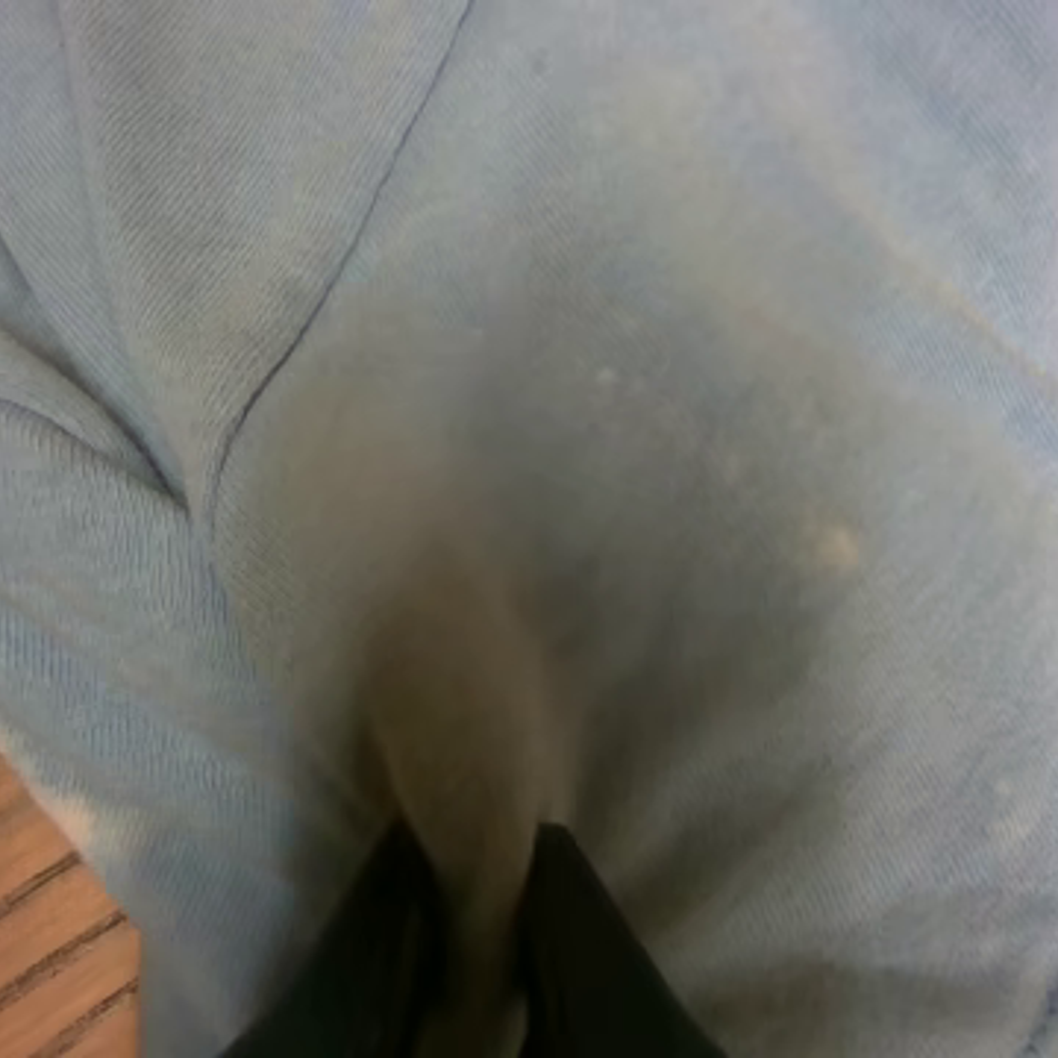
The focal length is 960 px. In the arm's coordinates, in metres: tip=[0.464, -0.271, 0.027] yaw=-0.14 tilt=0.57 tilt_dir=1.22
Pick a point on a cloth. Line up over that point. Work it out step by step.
Cloth: pixel (621, 421)
Going straight down, the gripper lands at: (462, 858)
Offset right in the image ≈ 0.019 m
Offset up in the image ≈ 0.049 m
Image right, in the arm's axes = (cos(yaw), sin(yaw)) = (cos(-0.14), sin(-0.14)) = (0.990, -0.140)
Image up, in the arm's axes = (-sin(yaw), cos(yaw)) = (0.140, 0.990)
Move = offset right × image right + offset up × image up = 0.019 × (0.990, -0.140) + 0.049 × (0.140, 0.990) = (0.026, 0.046) m
New position = tip + move = (0.464, -0.271) + (0.026, 0.046) = (0.490, -0.225) m
Length of the move = √(0.026² + 0.046²) = 0.053 m
Lined up to begin with (within 0.02 m)? 0.053 ≥ 0.02, so no
